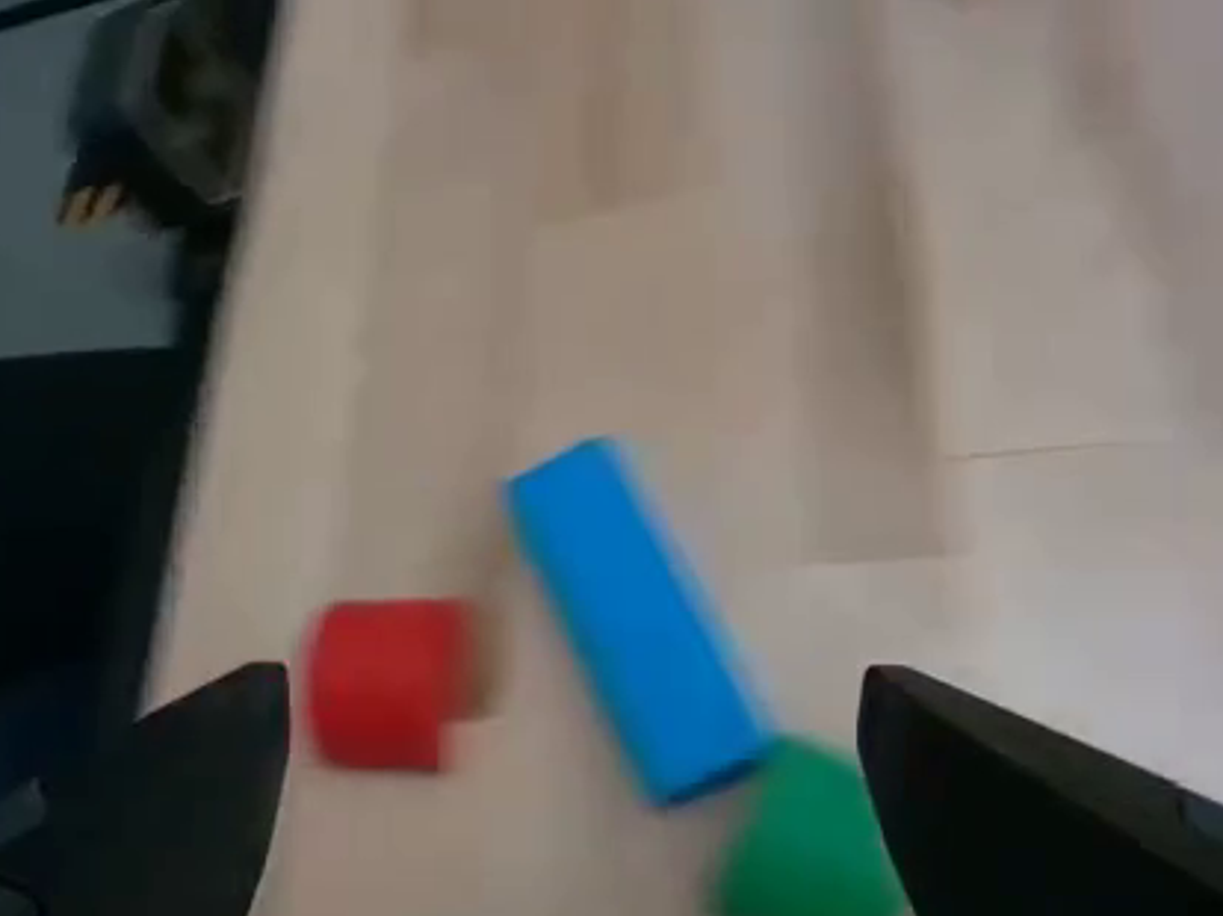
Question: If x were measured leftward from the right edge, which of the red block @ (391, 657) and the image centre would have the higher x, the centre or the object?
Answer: The object.

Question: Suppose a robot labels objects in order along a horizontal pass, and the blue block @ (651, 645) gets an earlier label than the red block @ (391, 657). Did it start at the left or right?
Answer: Right.

